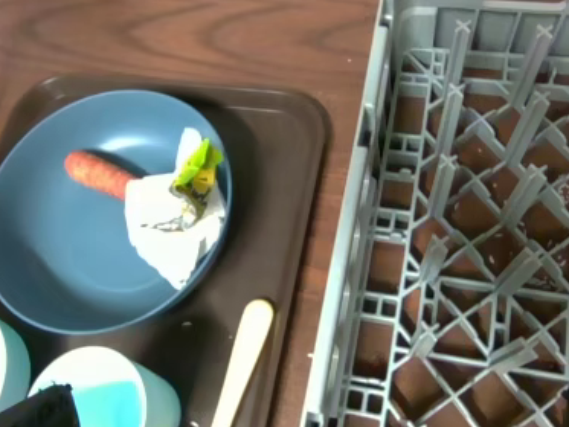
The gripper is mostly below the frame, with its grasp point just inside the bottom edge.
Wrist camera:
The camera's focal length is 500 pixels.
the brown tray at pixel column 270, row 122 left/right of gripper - left
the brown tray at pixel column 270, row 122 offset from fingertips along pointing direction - 370 millimetres
